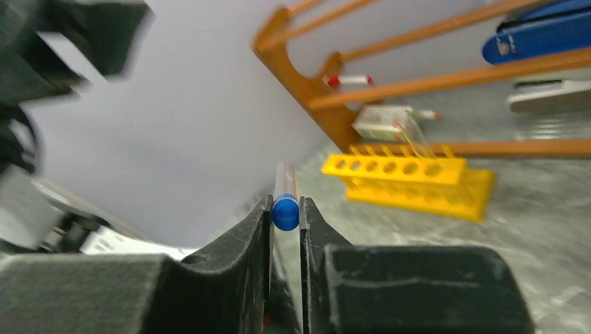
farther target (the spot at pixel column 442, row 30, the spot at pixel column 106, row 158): The spot at pixel column 106, row 158.
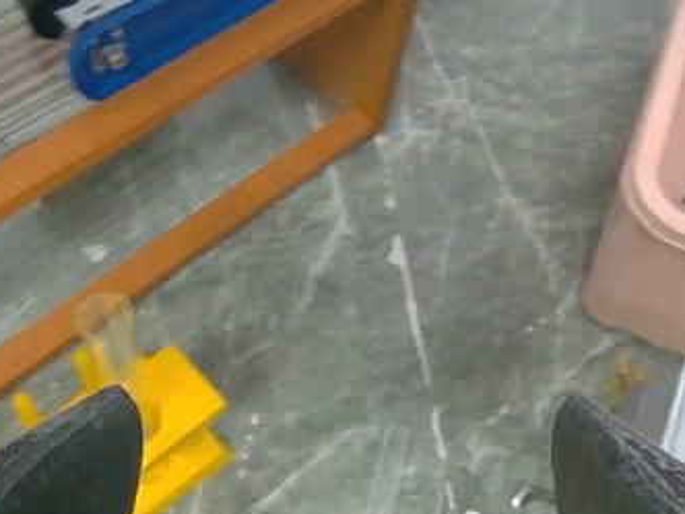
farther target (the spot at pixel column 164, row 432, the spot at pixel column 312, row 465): The spot at pixel column 312, row 465.
